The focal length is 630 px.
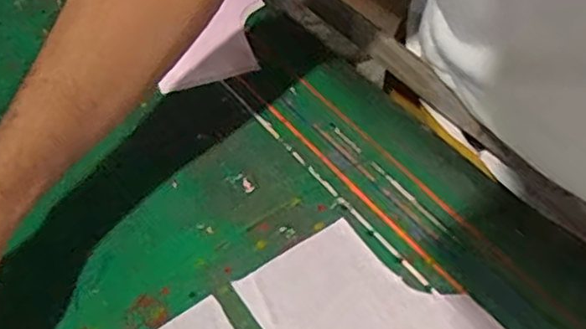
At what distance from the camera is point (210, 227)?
0.52 m

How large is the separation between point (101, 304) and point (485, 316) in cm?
28.3

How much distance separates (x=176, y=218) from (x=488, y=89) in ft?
0.84

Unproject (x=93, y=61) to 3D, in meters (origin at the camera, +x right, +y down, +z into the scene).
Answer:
(-0.126, -0.065, 0.376)

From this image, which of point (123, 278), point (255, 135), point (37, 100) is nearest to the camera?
point (37, 100)

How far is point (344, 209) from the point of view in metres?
0.53

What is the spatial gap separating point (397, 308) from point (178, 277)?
165 mm

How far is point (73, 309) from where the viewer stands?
46.1cm

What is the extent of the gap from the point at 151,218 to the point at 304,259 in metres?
0.13

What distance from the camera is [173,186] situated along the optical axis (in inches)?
20.95

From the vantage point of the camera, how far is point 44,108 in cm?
36.8

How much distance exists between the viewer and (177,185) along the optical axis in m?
0.53

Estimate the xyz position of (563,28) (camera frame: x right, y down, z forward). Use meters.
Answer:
(0.128, -0.067, 0.321)

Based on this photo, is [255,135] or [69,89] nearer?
[69,89]

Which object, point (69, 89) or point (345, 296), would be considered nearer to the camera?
point (69, 89)

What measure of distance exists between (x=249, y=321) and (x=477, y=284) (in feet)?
0.58

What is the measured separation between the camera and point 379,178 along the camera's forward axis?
1.823ft

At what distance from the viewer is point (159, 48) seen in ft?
1.30

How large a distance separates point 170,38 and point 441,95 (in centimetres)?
30.4

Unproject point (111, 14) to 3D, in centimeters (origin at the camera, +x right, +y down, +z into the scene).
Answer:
(-11.3, -9.4, 37.5)

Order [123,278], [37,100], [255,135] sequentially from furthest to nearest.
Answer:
1. [255,135]
2. [123,278]
3. [37,100]

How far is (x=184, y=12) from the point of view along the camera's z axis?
393mm

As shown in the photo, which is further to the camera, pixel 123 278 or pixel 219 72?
pixel 219 72
